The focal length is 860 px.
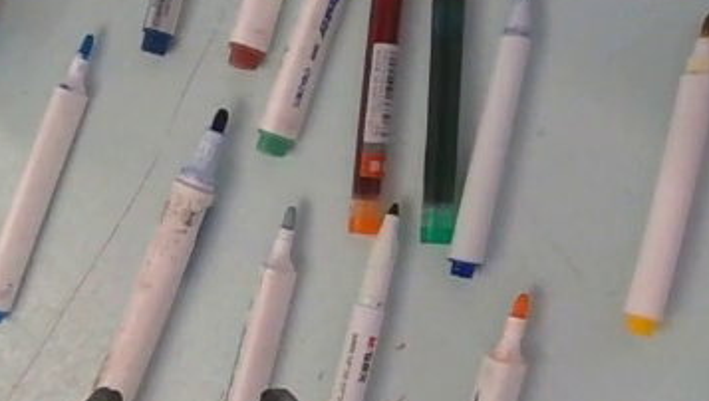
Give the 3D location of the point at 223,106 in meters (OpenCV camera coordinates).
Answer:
(-0.045, -0.031, 0.290)

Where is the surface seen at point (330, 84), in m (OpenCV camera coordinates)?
(-0.009, -0.036, 0.282)

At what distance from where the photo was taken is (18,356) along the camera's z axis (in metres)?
0.305

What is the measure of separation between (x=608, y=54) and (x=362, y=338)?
4.25 inches

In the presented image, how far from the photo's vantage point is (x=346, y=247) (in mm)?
280

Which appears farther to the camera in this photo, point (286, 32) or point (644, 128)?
point (286, 32)

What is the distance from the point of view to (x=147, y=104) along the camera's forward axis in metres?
0.296

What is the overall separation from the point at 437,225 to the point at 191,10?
11.0 centimetres

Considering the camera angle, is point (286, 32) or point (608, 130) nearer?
point (608, 130)

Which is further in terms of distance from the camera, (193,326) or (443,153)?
(193,326)

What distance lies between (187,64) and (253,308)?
0.284 ft

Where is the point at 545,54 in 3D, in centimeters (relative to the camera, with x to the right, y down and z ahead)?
(5.3, -4.1, 26.9)

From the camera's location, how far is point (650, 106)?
0.263m

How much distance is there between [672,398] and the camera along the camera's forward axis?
0.848 ft

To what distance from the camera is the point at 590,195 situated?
265mm

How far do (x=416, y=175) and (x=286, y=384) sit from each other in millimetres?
79

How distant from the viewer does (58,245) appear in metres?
0.302

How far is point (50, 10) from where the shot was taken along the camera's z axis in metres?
0.305

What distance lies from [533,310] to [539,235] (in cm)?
2.2

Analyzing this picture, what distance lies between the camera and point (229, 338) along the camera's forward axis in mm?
287

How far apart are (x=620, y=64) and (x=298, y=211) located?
0.335ft
